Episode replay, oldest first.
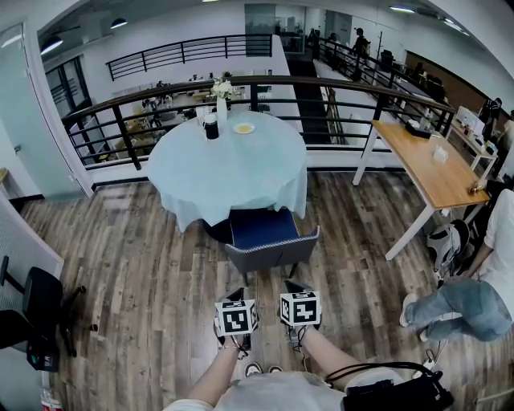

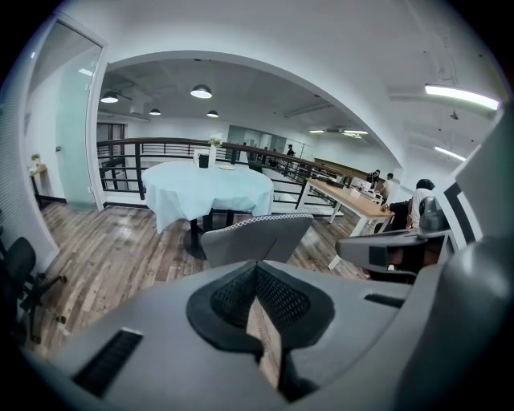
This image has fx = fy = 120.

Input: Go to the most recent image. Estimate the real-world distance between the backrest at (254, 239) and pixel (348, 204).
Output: Approximately 1.15 meters
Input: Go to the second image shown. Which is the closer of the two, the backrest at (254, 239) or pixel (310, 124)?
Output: The backrest at (254, 239)
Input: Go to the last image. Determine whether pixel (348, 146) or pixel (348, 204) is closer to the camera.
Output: Pixel (348, 204)
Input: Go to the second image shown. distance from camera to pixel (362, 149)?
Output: Approximately 4.42 meters
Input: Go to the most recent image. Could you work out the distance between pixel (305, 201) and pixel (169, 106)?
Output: Approximately 6.34 meters
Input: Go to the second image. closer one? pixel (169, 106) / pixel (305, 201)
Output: Pixel (305, 201)
